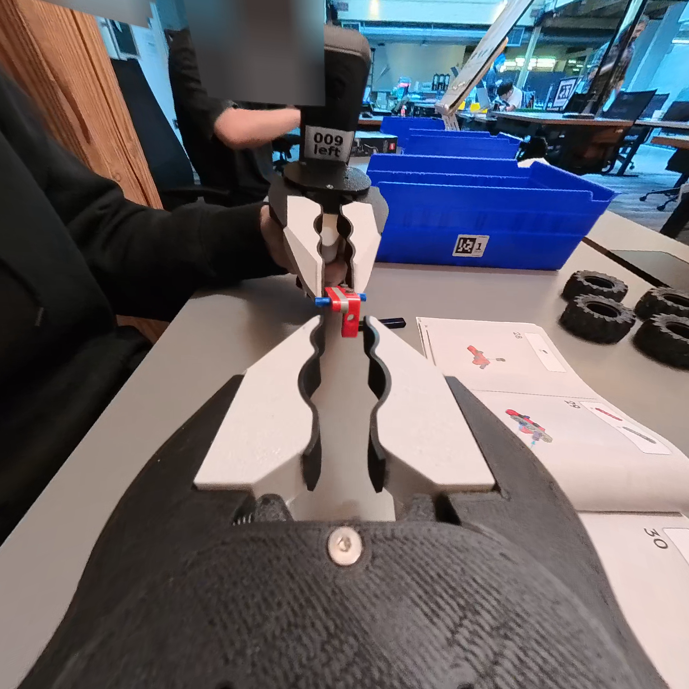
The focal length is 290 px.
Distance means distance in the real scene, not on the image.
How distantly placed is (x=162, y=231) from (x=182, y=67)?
87.7 cm

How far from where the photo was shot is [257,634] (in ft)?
0.133

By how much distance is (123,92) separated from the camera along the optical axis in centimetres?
106.0

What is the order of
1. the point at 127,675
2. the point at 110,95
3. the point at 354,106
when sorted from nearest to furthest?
the point at 127,675 → the point at 354,106 → the point at 110,95

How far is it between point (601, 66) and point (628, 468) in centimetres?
516.4

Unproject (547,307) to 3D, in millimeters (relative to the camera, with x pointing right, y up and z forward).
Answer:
(232, 42, 331)

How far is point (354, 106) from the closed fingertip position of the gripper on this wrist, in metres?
0.172

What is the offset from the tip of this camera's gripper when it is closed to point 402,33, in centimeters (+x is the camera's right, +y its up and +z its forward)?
(97.4, 518.6, 467.6)

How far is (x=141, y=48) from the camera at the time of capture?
11.160 feet

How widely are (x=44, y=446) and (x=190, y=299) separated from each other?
0.563ft

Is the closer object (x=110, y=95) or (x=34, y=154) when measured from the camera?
(x=34, y=154)

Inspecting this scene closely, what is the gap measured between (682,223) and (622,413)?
250.4 centimetres

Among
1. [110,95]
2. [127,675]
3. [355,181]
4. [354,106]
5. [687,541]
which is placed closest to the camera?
[127,675]

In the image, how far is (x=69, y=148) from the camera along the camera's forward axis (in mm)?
562

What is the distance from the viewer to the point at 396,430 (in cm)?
7.5

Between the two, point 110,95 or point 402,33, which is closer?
point 110,95

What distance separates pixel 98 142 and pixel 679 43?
23.475ft

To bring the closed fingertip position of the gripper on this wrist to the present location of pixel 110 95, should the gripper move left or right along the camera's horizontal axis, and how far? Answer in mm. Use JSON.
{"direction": "left", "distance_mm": 493}

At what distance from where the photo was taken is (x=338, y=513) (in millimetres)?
163

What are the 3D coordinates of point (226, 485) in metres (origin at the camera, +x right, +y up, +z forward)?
(-0.026, -0.031, 0.063)

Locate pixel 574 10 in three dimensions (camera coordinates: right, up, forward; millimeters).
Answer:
(3535, 5142, 4446)

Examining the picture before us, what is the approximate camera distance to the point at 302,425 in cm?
7.6

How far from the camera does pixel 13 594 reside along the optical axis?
0.436ft

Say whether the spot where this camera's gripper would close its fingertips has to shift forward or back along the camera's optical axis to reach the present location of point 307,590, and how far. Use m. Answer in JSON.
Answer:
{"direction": "back", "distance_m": 0.108}

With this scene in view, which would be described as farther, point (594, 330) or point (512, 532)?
point (594, 330)

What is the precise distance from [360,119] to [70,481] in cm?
282.0

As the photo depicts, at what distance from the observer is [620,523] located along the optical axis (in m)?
0.158
